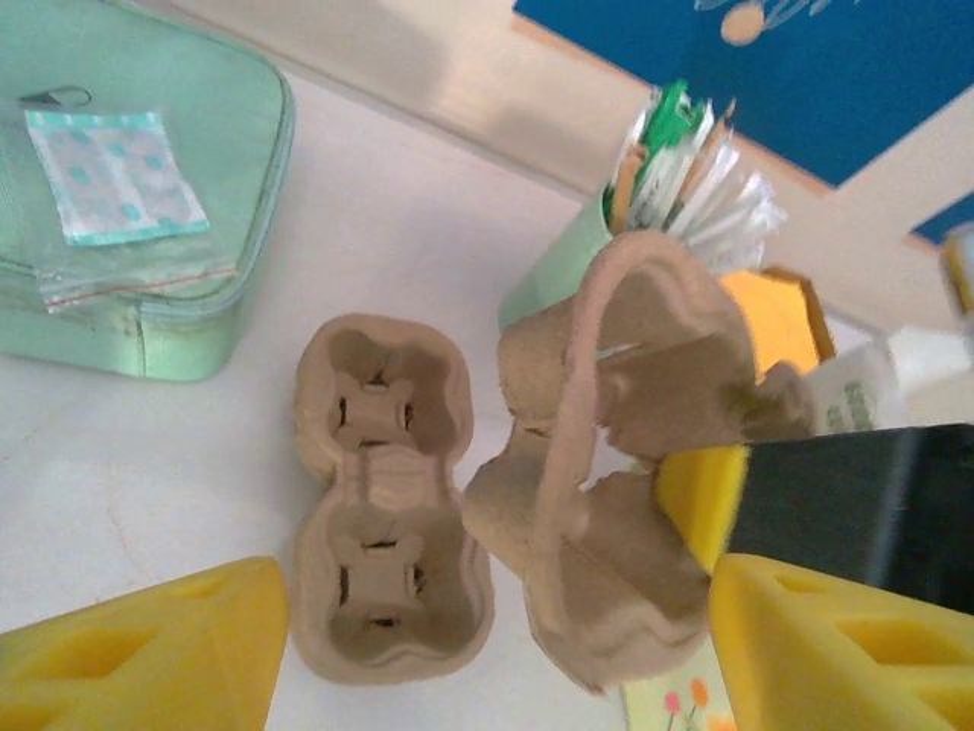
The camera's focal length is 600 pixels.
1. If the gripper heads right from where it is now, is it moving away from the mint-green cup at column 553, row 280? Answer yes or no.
no
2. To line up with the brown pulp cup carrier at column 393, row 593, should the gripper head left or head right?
left
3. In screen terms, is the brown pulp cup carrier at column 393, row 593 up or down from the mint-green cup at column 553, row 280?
down
